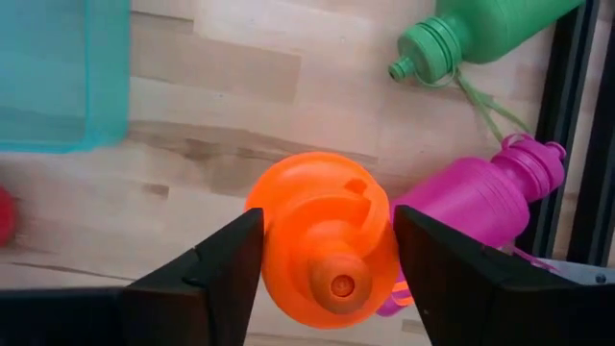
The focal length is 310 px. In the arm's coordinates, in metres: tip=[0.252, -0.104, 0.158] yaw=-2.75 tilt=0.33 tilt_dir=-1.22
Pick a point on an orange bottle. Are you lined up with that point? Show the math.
Orange bottle: pixel (330, 258)
Where the gripper would land: (335, 226)
Offset right in the picture ≈ -0.004 m
Offset up in the picture ≈ -0.006 m
Picture right, in the arm's axes = (cos(yaw), sin(yaw)) = (cos(-2.75), sin(-2.75)) = (-0.924, -0.382)
Picture up, in the arm's axes = (-sin(yaw), cos(yaw)) = (0.382, -0.924)
Move = offset right × picture right + offset up × picture up = -0.004 × (-0.924, -0.382) + (-0.006) × (0.382, -0.924) = (0.001, 0.007) m
Goal = tip + move = (0.252, -0.104) + (0.001, 0.007) = (0.253, -0.097) m
Length of the move = √(0.001² + 0.007²) = 0.007 m
Lined up (within 0.02 m)? 0.007 < 0.02, so yes
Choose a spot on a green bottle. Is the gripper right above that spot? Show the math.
Green bottle: pixel (477, 29)
Where the gripper would land: (335, 226)
Offset right in the picture ≈ 0.115 m
Offset up in the picture ≈ 0.121 m
Picture right, in the arm's axes = (cos(yaw), sin(yaw)) = (cos(-2.75), sin(-2.75)) = (-0.924, -0.382)
Picture up, in the arm's axes = (-sin(yaw), cos(yaw)) = (0.382, -0.924)
Move = offset right × picture right + offset up × picture up = 0.115 × (-0.924, -0.382) + 0.121 × (0.382, -0.924) = (-0.060, -0.156) m
Goal = tip + move = (0.252, -0.104) + (-0.060, -0.156) = (0.192, -0.260) m
Length of the move = √((-0.060)² + (-0.156)²) = 0.167 m
Lined up (within 0.02 m)? 0.167 ≥ 0.02, so no
